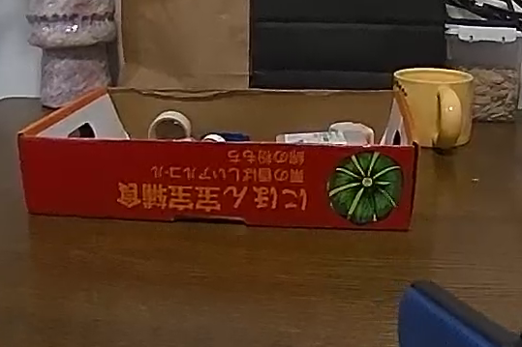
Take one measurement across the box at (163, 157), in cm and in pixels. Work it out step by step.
Real span ≈ 32.4 cm
Opposite edges: (19, 156), (416, 161)
Span in the image = √((416 − 19)² + (161 − 156)²) = 397 px
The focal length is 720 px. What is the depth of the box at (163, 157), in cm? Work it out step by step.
Depth = focal length × real span ÷ span in the image = 720 × 32.4 ÷ 397 = 58.8 cm
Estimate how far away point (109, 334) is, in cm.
41.0
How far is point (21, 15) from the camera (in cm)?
117.7
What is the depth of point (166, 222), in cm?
58.8
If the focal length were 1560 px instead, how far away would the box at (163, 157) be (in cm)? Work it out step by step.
Depth = focal length × real span ÷ span in the image = 1560 × 32.4 ÷ 397 = 127.3 cm
